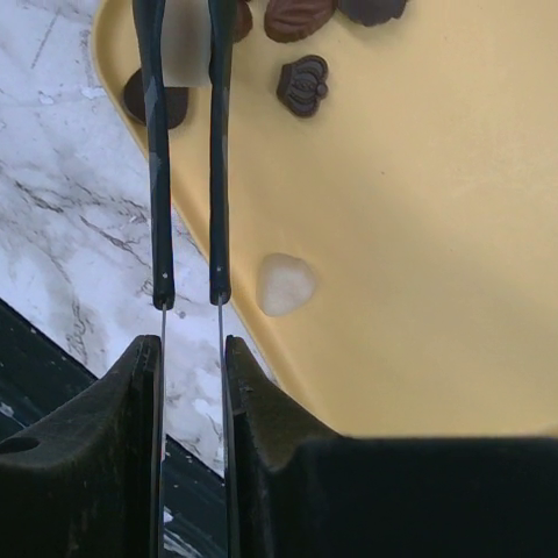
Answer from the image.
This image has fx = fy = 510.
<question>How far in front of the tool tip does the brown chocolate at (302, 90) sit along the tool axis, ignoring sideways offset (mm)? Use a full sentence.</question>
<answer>Along the gripper's pointing direction, the brown chocolate at (302, 90) lies ahead of the fingertips by 125 mm.</answer>
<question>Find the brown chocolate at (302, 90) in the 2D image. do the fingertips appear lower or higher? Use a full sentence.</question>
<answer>The fingertips are lower in the 2D image.</answer>
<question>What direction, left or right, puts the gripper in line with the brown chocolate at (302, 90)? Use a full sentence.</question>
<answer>To center on the brown chocolate at (302, 90), the arm must translate right.</answer>
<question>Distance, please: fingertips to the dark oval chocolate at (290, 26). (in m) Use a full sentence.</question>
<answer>The dark oval chocolate at (290, 26) lies roughly 0.148 m from the fingertips.</answer>
